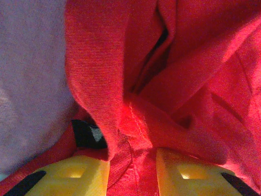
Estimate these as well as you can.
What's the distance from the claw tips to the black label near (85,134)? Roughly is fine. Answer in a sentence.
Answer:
The distance from the fingertips to the black label near (85,134) is 3 centimetres.
